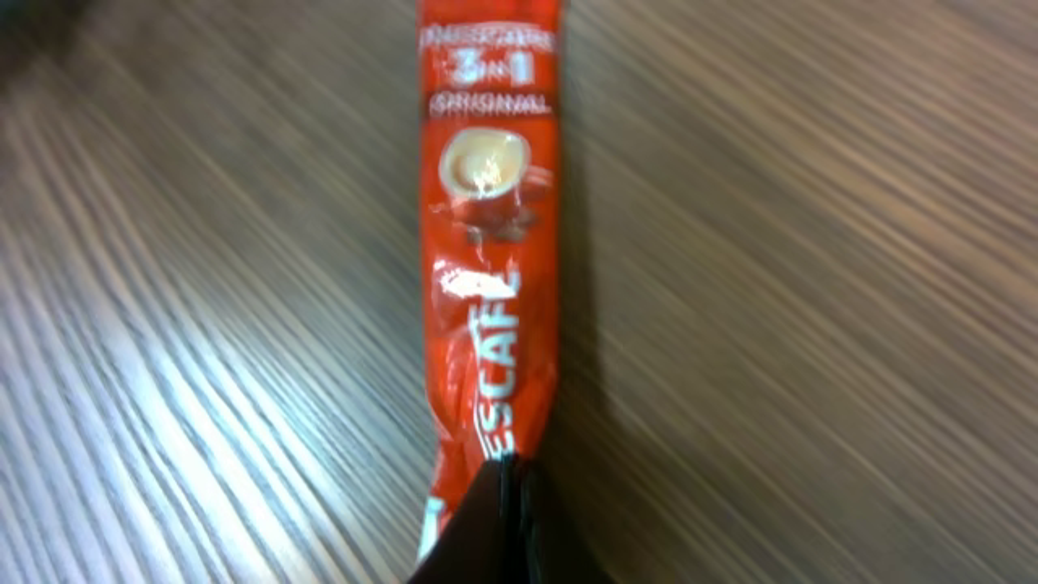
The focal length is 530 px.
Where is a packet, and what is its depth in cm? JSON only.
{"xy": [488, 39], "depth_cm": 11.8}
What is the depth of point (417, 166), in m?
0.131
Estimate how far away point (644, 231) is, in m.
0.116
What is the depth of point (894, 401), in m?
0.099
